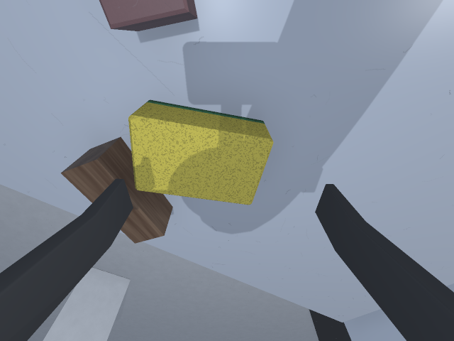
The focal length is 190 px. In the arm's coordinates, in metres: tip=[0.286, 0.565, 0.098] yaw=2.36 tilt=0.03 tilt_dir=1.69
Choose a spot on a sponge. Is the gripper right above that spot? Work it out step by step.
Sponge: pixel (197, 152)
Going straight down, the gripper lands at: (224, 160)
Gap right in the image ≈ -0.019 m
Gap up in the image ≈ 0.006 m
Image right, in the arm's axes = (cos(yaw), sin(yaw)) = (cos(2.36), sin(2.36)) = (-0.710, 0.704)
Image up, in the arm's axes = (-sin(yaw), cos(yaw)) = (-0.704, -0.710)
Move = gap right × image right + gap up × image up = -0.019 × (-0.710, 0.704) + 0.006 × (-0.704, -0.710) = (0.009, -0.018) m
Target = tip + move = (0.286, 0.565) + (0.009, -0.018) = (0.295, 0.547) m
Length of the move = √(0.009² + (-0.018)²) = 0.02012 m
Lined up (within 0.02 m)? 0.02012 ≥ 0.02, so no
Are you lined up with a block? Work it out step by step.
Block: pixel (120, 166)
Going straight down, the gripper lands at: (224, 160)
Gap right in the image ≈ -0.084 m
Gap up in the image ≈ -0.016 m
Image right, in the arm's axes = (cos(yaw), sin(yaw)) = (cos(2.36), sin(2.36)) = (-0.710, 0.704)
Image up, in the arm's axes = (-sin(yaw), cos(yaw)) = (-0.704, -0.710)
Move = gap right × image right + gap up × image up = -0.084 × (-0.710, 0.704) + (-0.016) × (-0.704, -0.710) = (0.071, -0.048) m
Target = tip + move = (0.286, 0.565) + (0.071, -0.048) = (0.357, 0.517) m
Length of the move = √(0.071² + (-0.048)²) = 0.086 m
Lined up (within 0.02 m)? 0.086 ≥ 0.02, so no
